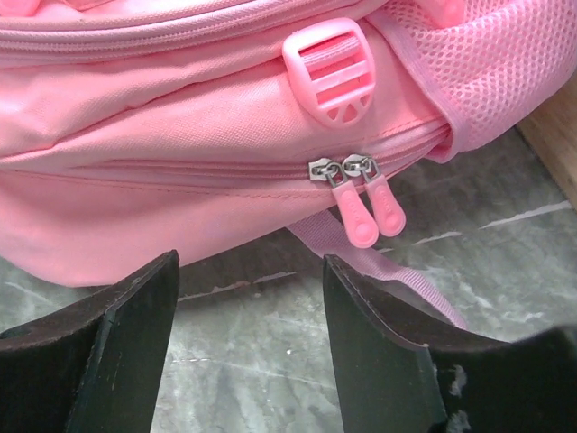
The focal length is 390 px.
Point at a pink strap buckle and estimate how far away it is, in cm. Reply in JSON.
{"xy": [327, 50], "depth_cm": 14.5}
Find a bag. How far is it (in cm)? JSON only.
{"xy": [109, 131], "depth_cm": 14.6}
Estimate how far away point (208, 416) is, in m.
0.20
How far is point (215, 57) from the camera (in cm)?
14.3
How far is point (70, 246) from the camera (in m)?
0.19
